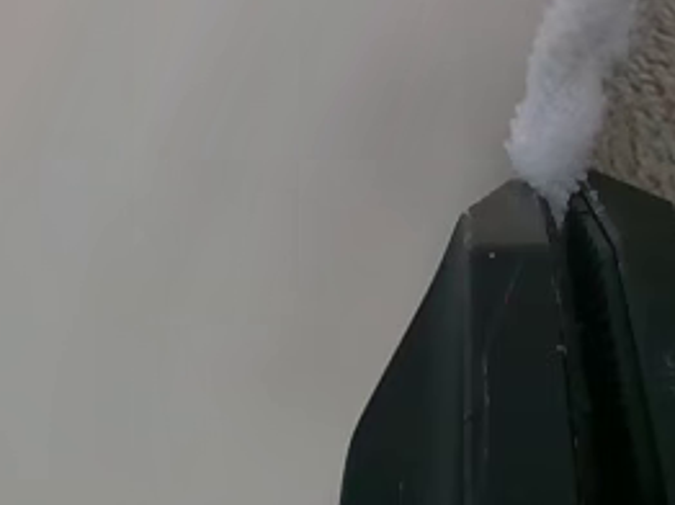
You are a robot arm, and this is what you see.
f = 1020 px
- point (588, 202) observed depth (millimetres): 82
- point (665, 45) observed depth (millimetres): 92
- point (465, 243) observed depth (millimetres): 81
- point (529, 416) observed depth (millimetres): 65
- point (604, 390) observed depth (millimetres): 70
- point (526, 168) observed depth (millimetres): 95
